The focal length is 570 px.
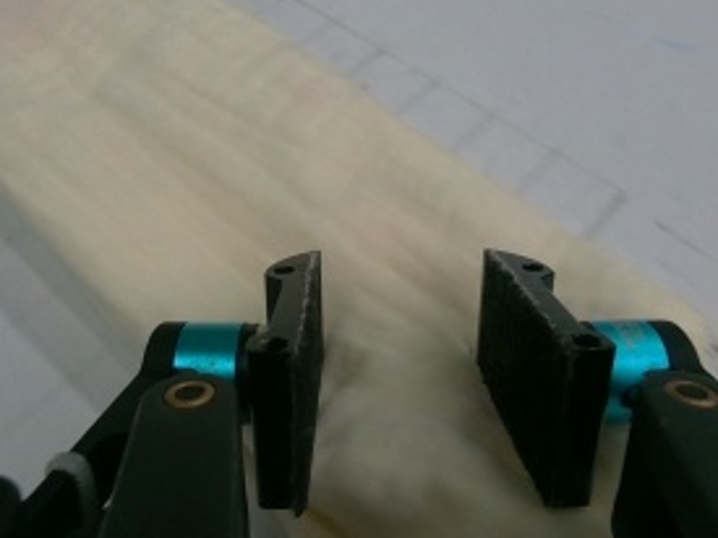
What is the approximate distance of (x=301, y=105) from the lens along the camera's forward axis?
6.15 inches

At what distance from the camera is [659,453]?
0.062 meters

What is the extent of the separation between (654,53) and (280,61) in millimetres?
112

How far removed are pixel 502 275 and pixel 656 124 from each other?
0.322 feet

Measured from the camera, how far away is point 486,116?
6.18 inches

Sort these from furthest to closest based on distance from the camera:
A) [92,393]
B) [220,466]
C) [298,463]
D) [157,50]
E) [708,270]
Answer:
[157,50], [708,270], [92,393], [298,463], [220,466]

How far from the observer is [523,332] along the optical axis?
8.4cm

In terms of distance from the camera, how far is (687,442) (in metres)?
0.059

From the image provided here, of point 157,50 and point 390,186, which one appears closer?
point 390,186

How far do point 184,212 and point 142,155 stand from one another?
2.3cm

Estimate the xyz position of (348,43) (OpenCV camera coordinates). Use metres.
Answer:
(-0.003, -0.068, 0.171)

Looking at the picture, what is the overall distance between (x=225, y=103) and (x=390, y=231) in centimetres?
6.1

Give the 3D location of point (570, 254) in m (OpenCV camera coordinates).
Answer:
(0.049, -0.003, 0.133)

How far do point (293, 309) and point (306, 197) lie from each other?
0.064 meters

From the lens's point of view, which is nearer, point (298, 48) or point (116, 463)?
point (116, 463)

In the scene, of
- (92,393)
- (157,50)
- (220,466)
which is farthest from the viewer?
(157,50)

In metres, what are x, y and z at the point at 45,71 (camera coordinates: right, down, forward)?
(-0.090, -0.057, 0.160)

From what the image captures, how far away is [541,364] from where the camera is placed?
78 millimetres

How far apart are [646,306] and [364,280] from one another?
63 mm

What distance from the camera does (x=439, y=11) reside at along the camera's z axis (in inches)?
7.13

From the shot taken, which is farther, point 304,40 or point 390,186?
point 304,40

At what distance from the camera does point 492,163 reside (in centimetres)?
14.8

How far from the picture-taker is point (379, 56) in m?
0.169
